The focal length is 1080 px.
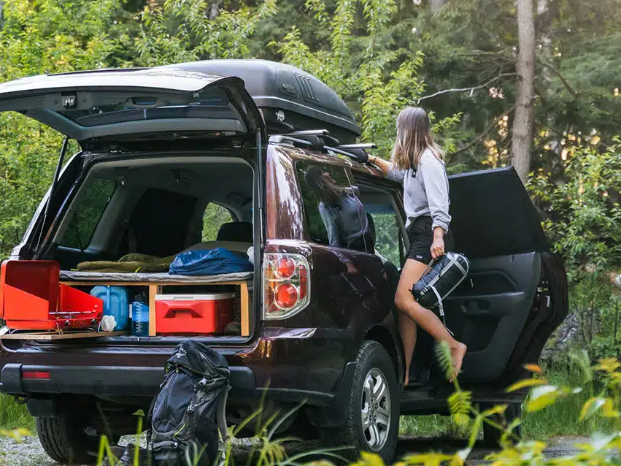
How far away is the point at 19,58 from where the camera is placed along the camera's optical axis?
11.0 m

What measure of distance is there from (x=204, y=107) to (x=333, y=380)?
5.38 feet

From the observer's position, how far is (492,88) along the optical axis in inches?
750

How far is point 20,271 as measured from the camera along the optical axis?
5.91 m

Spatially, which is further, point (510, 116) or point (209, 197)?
point (510, 116)

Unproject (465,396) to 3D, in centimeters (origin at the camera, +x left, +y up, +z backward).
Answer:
(-40, -42, -278)

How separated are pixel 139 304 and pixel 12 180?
453 cm

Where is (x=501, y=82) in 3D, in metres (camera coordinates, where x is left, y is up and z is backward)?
(-3.37, 2.66, -18.97)

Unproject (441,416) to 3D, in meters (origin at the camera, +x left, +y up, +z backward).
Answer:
(-1.09, -1.53, -9.06)

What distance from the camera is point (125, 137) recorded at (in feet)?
20.8

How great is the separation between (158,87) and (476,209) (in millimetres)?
2644

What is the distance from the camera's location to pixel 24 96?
18.6 feet

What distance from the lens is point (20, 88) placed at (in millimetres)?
5633

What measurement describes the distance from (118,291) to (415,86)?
7924mm

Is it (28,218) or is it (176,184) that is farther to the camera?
(28,218)

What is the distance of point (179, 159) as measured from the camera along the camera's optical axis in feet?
20.3

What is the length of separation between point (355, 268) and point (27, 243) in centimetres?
187

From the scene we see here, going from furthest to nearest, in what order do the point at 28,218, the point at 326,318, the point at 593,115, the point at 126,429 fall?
the point at 593,115, the point at 28,218, the point at 126,429, the point at 326,318

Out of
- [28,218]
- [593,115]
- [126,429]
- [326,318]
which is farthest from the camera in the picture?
[593,115]

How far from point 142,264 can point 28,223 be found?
4.03 meters

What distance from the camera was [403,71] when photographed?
1284 cm

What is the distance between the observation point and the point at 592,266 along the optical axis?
494 inches
